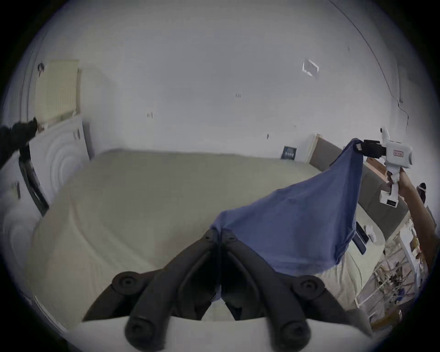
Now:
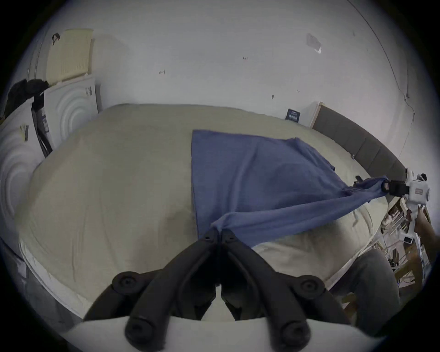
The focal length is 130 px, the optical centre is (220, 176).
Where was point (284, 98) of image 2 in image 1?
[279, 135]
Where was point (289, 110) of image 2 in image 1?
[285, 147]
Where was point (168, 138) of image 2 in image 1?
[154, 229]
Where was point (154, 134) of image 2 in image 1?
[140, 219]
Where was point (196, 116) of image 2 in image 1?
[184, 179]
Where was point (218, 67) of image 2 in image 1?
[208, 109]
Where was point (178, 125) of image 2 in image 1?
[165, 203]
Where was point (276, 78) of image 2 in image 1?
[271, 115]
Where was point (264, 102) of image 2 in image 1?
[258, 143]
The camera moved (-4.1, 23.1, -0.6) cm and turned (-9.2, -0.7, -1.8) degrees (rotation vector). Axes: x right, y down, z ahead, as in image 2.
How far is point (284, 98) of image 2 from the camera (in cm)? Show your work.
Same point in image 1: (279, 135)
Lens distortion: too large to triangulate
Depth ~ 101.1 cm
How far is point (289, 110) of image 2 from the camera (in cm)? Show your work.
Same point in image 1: (285, 147)
Lens distortion: too large to triangulate
Depth ~ 109.7 cm
